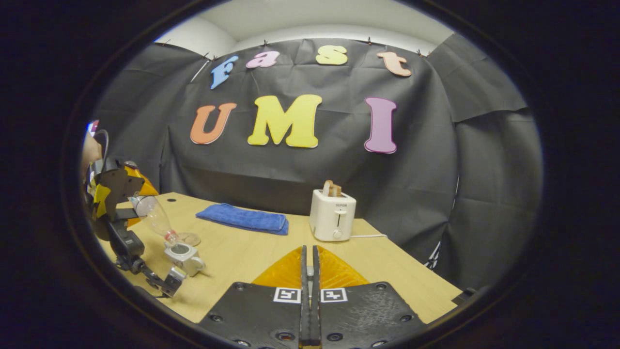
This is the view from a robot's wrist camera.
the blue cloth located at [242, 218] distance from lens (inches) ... 21.0
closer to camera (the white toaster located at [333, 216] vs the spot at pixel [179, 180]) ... white toaster located at [333, 216]
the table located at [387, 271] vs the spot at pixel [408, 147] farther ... spot at pixel [408, 147]
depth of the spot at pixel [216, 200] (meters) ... 0.751
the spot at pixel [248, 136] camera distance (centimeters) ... 73.7
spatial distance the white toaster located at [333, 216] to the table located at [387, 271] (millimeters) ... 250
